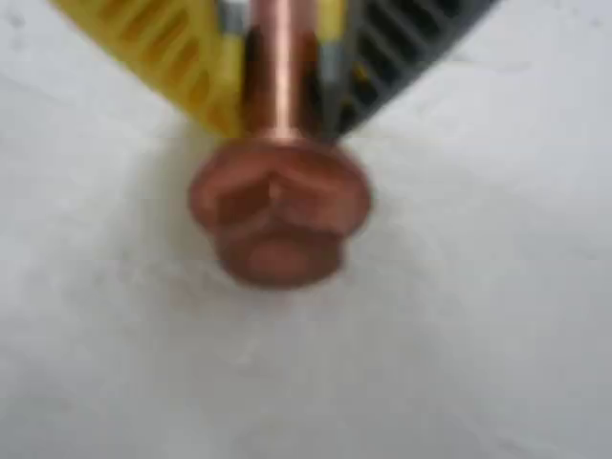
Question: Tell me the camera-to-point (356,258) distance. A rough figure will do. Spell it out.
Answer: eleven centimetres

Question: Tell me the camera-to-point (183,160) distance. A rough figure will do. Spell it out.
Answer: ten centimetres

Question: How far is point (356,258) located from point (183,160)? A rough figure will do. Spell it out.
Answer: five centimetres

